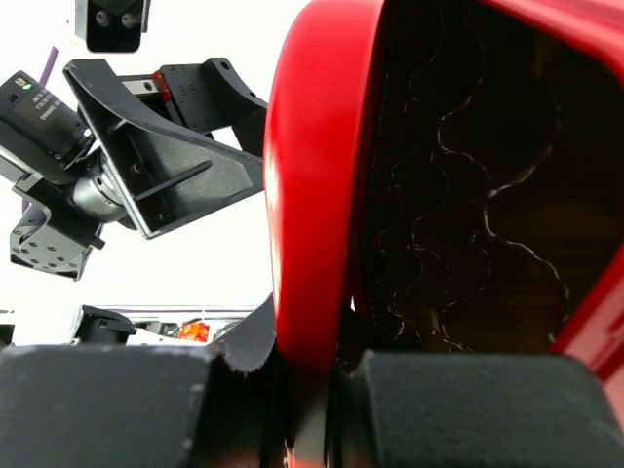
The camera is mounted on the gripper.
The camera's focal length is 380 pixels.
3D dist point <337, 274> to point <254, 230> ... 73.8 centimetres
point <249, 109> to point <341, 348> straight line ... 23.6 centimetres
direct distance point <178, 237>–point <67, 305> ... 37.1 centimetres
point <341, 348> depth estimate ... 7.7 centimetres
distance from camera to point <67, 305> ... 41.4 centimetres
point <337, 274> depth estimate ... 7.4 centimetres
